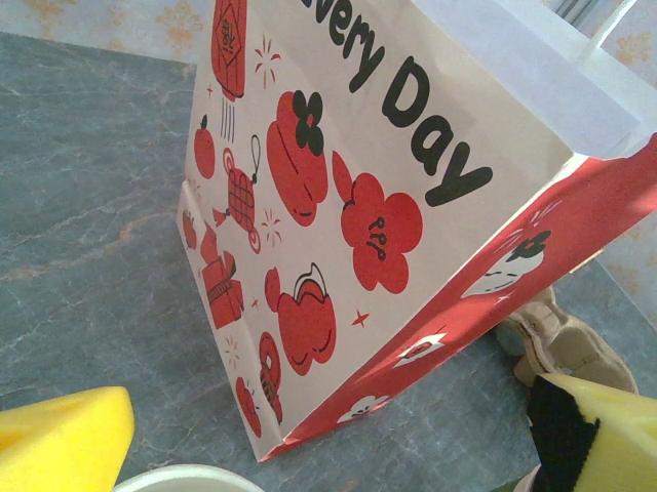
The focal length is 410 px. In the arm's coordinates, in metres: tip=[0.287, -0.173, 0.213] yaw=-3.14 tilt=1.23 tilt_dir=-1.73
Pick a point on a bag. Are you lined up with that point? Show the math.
Bag: at (382, 197)
Where the gripper would land if lowered straight down: (243, 473)
Gap right in the image ≈ 0.011 m
Gap up in the image ≈ 0.059 m
Image right, in the arm's axes = (cos(yaw), sin(yaw)) = (cos(-3.14), sin(-3.14)) = (-1.000, -0.002)
Image up, in the arm's axes = (-sin(yaw), cos(yaw)) = (0.002, -1.000)
Move = gap right · image right + gap up · image up = 0.011 · (-1.000, -0.002) + 0.059 · (0.002, -1.000) = (-0.011, -0.059) m
Goal = tip + move = (0.287, -0.173) + (-0.011, -0.059) = (0.276, -0.232) m
Length of the move = √((-0.011)² + (-0.059)²) = 0.060 m
Lined up (within 0.02 m)? 0.060 ≥ 0.02, so no
